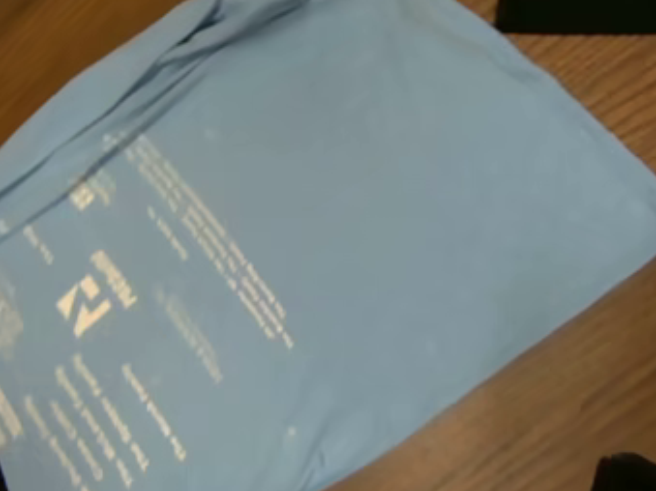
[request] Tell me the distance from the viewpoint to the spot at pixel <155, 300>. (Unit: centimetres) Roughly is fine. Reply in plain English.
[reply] I'd estimate 50 centimeters.
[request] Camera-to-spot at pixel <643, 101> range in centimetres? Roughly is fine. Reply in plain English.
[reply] The spot at pixel <643, 101> sits about 42 centimeters away.
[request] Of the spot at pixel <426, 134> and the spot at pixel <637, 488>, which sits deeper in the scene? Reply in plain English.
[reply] It would be the spot at pixel <426, 134>.
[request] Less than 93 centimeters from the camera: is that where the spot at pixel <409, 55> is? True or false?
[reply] true
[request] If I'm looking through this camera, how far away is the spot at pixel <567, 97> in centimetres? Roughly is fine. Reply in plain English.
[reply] About 43 centimeters.
